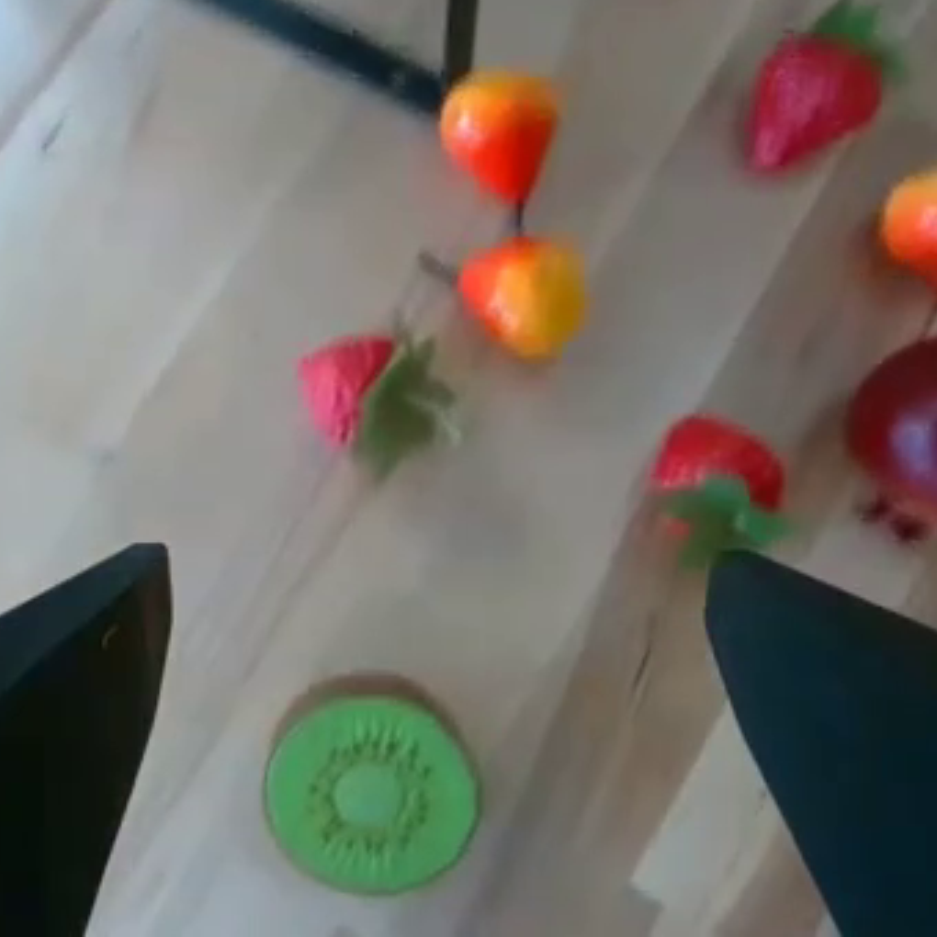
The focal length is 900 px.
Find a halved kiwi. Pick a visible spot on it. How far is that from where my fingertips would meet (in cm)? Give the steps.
Where the fingertips would meet: at (441, 605), depth ≈ 11.0 cm
Halved kiwi: at (373, 789), depth ≈ 20.4 cm
Forward = object depth - fingertip depth = 20.4 - 11.0 = 9.4 cm
Right of the fingertips ≈ -0.7 cm
Down from the fingertips ≈ 5.9 cm
Distance = √(forward² + right² + down²) = √(9.4² + (-0.7)² + 5.9²) = 11.1 cm
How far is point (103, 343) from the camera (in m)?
0.269
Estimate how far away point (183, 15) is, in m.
0.291
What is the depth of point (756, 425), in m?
0.250
